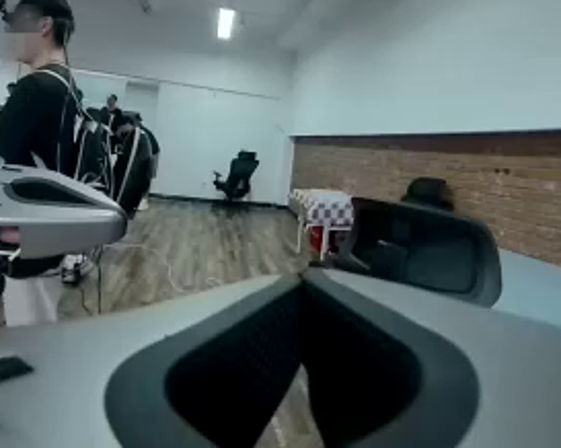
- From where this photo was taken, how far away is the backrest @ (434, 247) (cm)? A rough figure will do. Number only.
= 53
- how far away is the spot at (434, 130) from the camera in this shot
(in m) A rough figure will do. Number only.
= 1.81
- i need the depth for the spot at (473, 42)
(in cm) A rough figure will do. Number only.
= 135
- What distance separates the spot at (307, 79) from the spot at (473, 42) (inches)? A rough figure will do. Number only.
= 124
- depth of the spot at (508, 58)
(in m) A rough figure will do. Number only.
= 1.17
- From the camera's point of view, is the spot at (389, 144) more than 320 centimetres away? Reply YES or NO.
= NO
